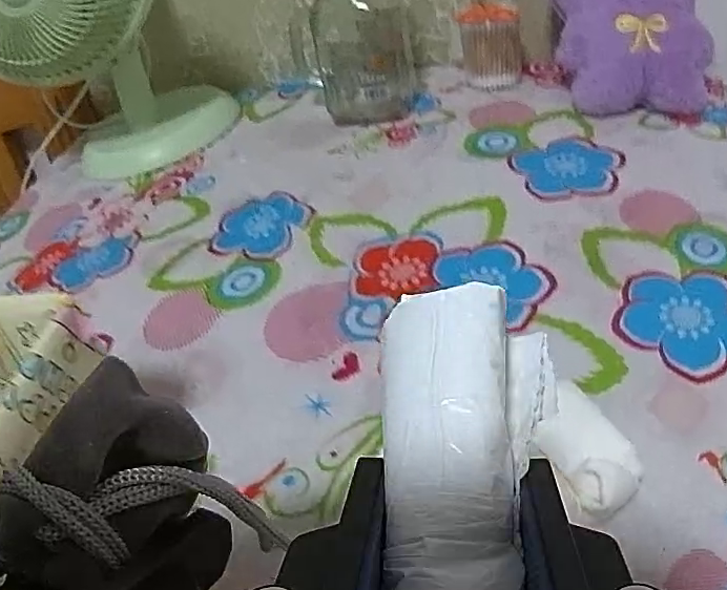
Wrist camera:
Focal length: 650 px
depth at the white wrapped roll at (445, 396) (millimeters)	110
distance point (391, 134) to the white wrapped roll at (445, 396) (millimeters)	441
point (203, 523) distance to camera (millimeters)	135
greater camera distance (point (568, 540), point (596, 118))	point (596, 118)
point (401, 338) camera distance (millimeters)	121
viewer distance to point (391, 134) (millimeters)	525
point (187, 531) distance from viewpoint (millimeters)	131
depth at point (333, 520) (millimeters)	258
